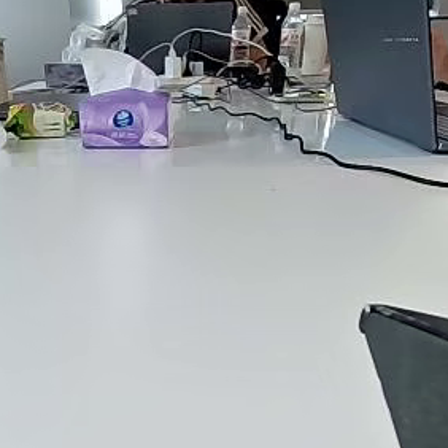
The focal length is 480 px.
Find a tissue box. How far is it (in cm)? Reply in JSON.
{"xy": [126, 118], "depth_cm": 63.4}
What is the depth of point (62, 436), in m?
0.188
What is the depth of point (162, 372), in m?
0.221
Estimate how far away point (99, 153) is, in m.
0.628
